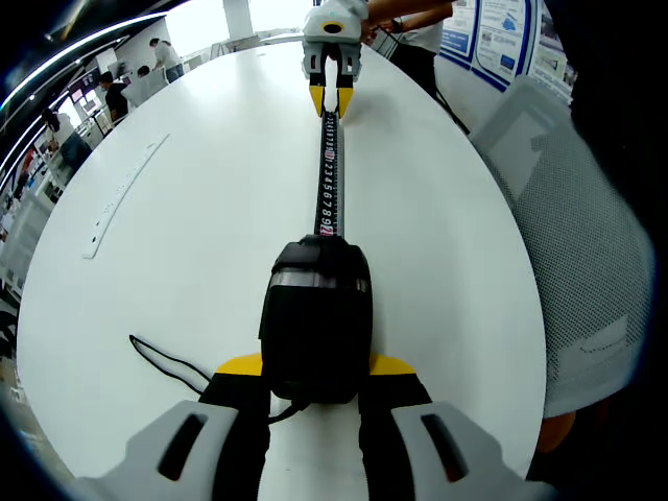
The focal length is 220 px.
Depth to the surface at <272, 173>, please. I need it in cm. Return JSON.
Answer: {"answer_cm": 23.3}
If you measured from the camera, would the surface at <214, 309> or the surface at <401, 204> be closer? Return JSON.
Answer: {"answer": "surface at <214, 309>"}
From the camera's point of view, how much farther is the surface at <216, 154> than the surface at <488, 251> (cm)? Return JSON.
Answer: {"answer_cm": 7.9}
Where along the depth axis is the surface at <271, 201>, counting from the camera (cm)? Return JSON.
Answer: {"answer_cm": 21.2}
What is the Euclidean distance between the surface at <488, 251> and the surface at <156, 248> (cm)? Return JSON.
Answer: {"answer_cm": 35.3}
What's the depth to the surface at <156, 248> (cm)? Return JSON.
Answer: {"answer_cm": 18.8}
